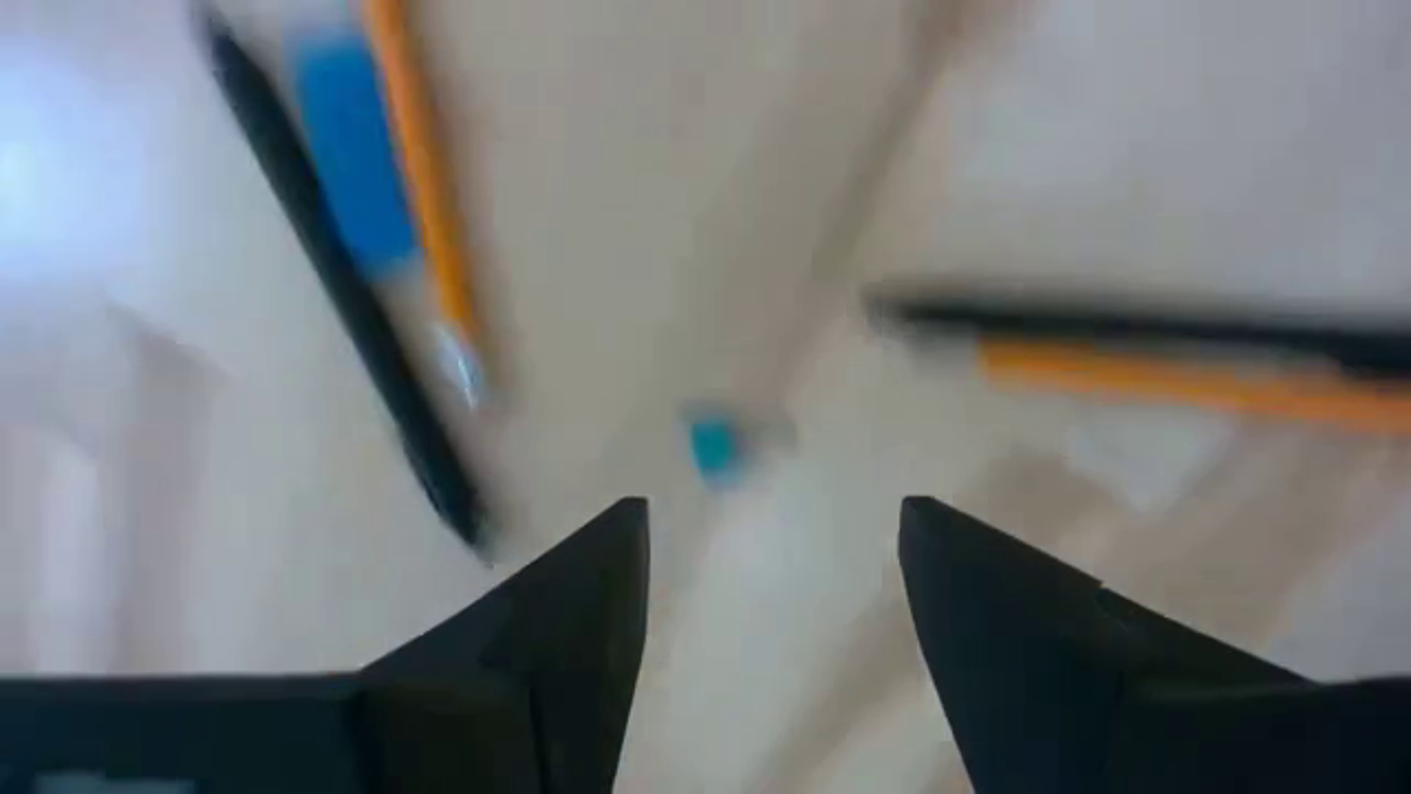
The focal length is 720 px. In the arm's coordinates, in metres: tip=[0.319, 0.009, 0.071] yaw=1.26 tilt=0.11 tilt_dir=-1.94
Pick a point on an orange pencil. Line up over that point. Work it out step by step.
Orange pencil: at (417, 188)
Spot straight below the gripper: (786, 384)
Error right in the image ≈ -0.086 m
Error up in the image ≈ 0.047 m
Image right, in the arm's axes = (cos(yaw), sin(yaw)) = (cos(1.26), sin(1.26)) = (0.306, 0.952)
Image up, in the arm's axes = (-sin(yaw), cos(yaw)) = (-0.952, 0.306)
Move = error right × image right + error up × image up = -0.086 × (0.306, 0.952) + 0.047 × (-0.952, 0.306) = (-0.071, -0.067) m
New position = tip + move = (0.319, 0.009) + (-0.071, -0.067) = (0.248, -0.058) m
Distance to move = √((-0.071)² + (-0.067)²) = 0.098 m
Lined up before moving (within 0.02 m)? 0.098 ≥ 0.02, so no
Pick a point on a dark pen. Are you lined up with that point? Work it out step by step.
Dark pen: at (345, 298)
Spot straight below the gripper: (786, 384)
Error right in the image ≈ -0.111 m
Error up in the image ≈ 0.020 m
Image right, in the arm's axes = (cos(yaw), sin(yaw)) = (cos(1.26), sin(1.26)) = (0.306, 0.952)
Image up, in the arm's axes = (-sin(yaw), cos(yaw)) = (-0.952, 0.306)
Move = error right × image right + error up × image up = -0.111 × (0.306, 0.952) + 0.020 × (-0.952, 0.306) = (-0.053, -0.100) m
New position = tip + move = (0.319, 0.009) + (-0.053, -0.100) = (0.266, -0.091) m
Distance to move = √((-0.053)² + (-0.100)²) = 0.113 m
Lined up (within 0.02 m)? 0.113 ≥ 0.02, so no
